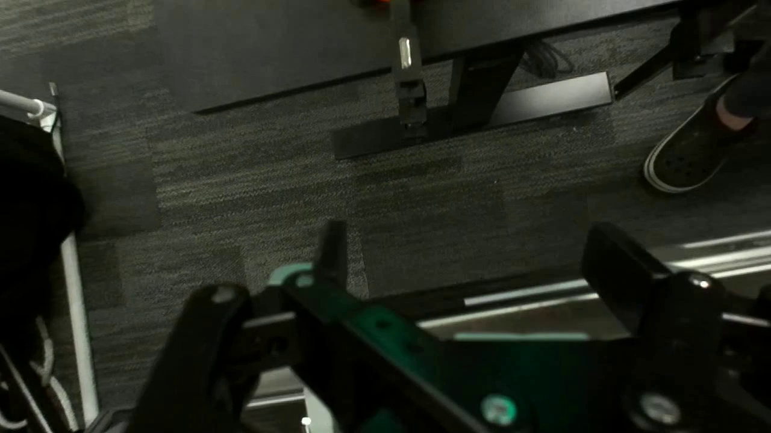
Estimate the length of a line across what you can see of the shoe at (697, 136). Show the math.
Actual size ≈ 12.0 cm
Opposite edges: (684, 122), (723, 163)
Apparent size = √((723 - 684)² + (163 - 122)²) = 57 px
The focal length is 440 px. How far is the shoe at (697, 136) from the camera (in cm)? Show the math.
Depth = focal length × actual size / apparent size = 440 × 12.0 / 57 = 92.6 cm
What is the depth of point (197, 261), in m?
1.11
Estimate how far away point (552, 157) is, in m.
1.01
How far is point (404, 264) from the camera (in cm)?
104.3
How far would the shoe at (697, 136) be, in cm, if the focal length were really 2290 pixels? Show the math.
Depth = focal length × actual size / apparent size = 2290 × 12.0 / 57 = 482.1 cm
